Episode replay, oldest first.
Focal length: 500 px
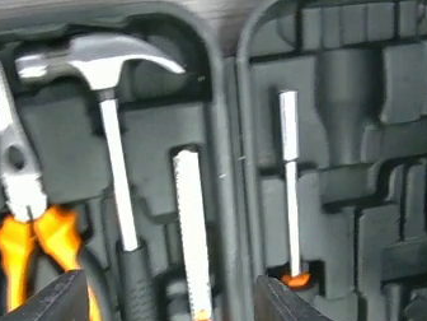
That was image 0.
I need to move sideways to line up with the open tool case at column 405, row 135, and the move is 12.8 cm right.
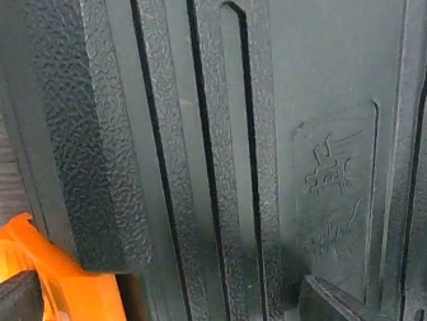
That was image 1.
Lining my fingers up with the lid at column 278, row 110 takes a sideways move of 2.6 cm right.
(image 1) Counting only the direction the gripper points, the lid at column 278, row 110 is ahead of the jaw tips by 1.2 cm.
